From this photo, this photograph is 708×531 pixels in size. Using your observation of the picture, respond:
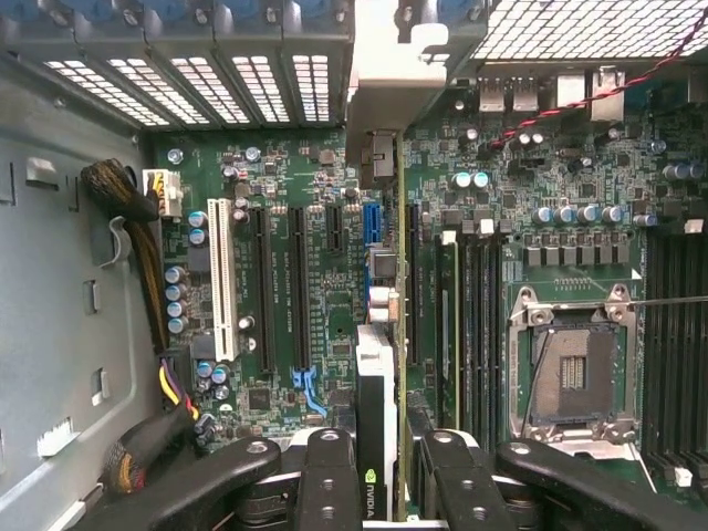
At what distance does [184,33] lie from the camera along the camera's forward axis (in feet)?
0.418

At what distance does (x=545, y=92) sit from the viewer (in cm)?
22.9

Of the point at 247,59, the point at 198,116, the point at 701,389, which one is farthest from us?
the point at 701,389

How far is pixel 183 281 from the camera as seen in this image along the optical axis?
23.9cm

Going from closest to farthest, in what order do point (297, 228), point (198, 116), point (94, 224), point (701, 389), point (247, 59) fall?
point (247, 59) < point (94, 224) < point (198, 116) < point (297, 228) < point (701, 389)

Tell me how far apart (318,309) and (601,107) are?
0.586 feet

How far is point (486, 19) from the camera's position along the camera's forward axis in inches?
5.20

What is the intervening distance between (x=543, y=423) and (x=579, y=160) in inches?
5.94

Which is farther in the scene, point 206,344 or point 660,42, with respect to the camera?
point 206,344

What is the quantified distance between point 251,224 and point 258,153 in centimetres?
3.9

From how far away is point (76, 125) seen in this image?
6.88 inches

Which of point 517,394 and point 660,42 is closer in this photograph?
point 660,42

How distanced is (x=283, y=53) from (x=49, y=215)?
10.2 cm

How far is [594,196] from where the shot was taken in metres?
0.247

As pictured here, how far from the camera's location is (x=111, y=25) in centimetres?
12.6

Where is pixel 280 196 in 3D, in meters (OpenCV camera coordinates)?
(-0.040, -0.041, 0.239)

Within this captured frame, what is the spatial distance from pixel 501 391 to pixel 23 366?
22.5 cm

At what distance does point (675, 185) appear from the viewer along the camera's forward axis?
250 mm

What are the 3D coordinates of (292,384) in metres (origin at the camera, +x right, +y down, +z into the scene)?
(-0.034, 0.064, 0.247)

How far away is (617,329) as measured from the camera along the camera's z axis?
25.0 cm

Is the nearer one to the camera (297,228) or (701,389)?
(297,228)

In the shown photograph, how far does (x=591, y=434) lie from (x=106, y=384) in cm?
25.8

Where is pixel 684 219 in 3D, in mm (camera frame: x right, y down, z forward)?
(192, -30, 249)
